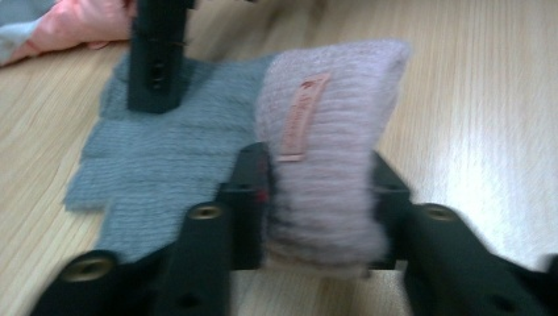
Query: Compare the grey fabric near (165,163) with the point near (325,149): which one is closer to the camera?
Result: Looks like the point near (325,149).
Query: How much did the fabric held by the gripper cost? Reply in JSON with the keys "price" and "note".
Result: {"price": null, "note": "The photo can't tell what the fabric cost."}
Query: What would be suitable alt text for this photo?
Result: Black gripper jaws close around a piece of soft, ribbed fabric on a wooden surface.
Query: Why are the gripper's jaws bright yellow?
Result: The gripper's jaws aren't yellow; they are black.
